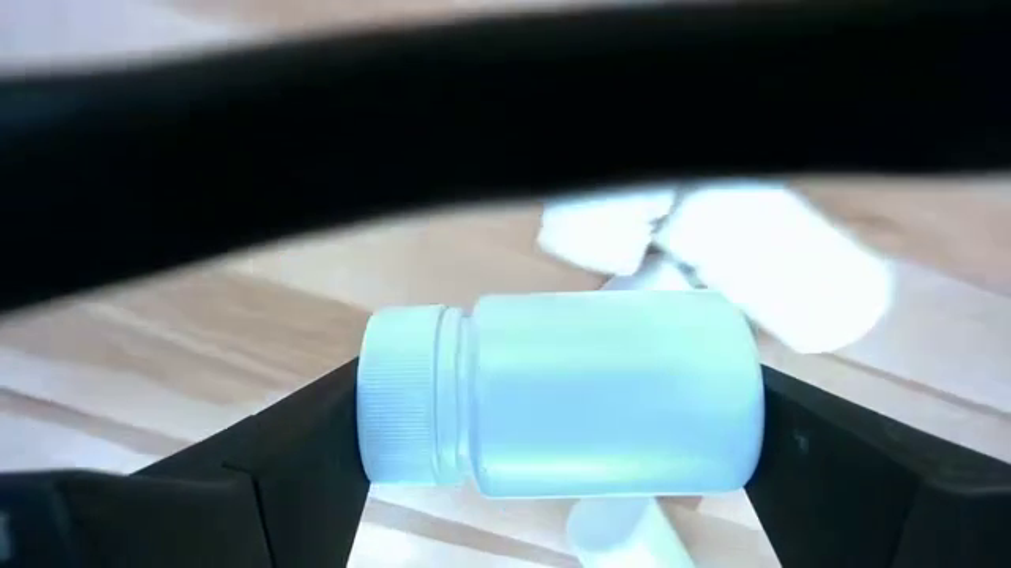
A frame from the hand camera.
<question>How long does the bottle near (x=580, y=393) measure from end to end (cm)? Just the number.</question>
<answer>6.9</answer>
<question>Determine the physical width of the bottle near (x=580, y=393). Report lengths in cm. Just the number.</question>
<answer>3.6</answer>
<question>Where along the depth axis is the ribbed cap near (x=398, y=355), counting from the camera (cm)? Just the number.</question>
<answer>8.8</answer>
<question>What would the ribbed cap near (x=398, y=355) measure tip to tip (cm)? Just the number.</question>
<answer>3.1</answer>
